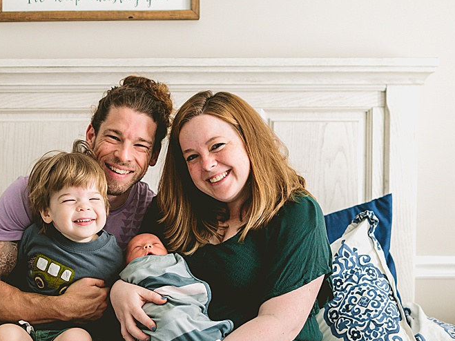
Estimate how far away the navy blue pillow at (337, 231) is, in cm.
168.5
